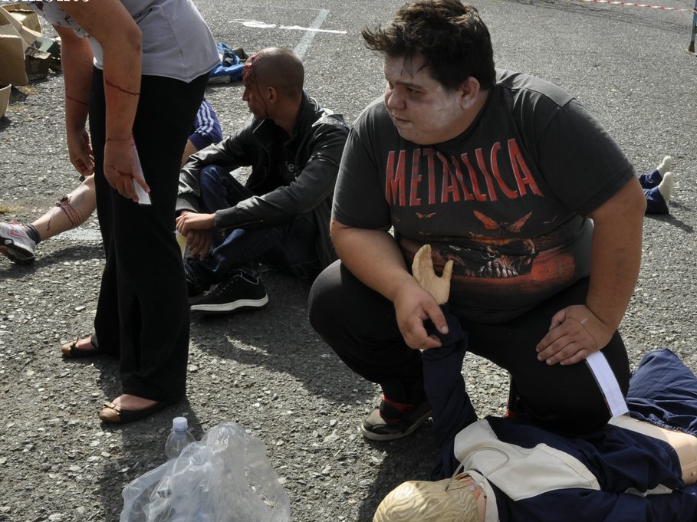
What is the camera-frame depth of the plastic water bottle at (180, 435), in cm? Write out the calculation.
Edges: (183, 416), (170, 459)
Physical size across the view ≈ 13.2 cm
Size in pixels = √((183 − 170)² + (459 − 416)²) = 45 px
Focal length ≈ 880 px
Distance from the camera = focal length × physical size ÷ size in pixels = 880 × 13.2 ÷ 45 = 258.1 cm
